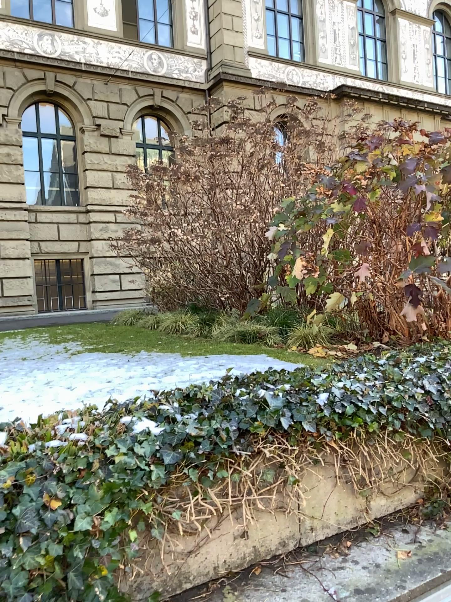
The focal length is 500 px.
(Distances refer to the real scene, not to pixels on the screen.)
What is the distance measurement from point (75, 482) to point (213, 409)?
2.13 feet

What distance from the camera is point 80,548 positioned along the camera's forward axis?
1.36 m

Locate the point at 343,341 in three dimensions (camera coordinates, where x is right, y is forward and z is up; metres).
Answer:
(1.10, 4.64, -0.43)

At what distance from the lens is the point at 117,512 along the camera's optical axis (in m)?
1.45

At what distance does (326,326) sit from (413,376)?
7.05ft

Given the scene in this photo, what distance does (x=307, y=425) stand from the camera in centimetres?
195

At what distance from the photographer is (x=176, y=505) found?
166 centimetres

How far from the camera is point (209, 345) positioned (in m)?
4.77

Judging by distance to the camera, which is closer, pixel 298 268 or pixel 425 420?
pixel 425 420

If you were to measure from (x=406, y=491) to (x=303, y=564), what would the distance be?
0.68 meters

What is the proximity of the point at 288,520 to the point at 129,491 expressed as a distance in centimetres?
76

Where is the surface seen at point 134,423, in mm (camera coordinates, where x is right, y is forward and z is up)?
(-333, 1833, -474)

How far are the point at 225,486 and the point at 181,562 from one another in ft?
0.94

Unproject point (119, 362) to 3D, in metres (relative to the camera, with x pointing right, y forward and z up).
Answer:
(-0.85, 4.03, -0.55)

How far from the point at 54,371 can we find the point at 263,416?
234 cm

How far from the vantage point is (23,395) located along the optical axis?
306cm

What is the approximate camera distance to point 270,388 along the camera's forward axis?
2.16m

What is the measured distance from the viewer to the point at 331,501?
6.77ft

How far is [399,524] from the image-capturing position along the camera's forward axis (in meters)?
2.11
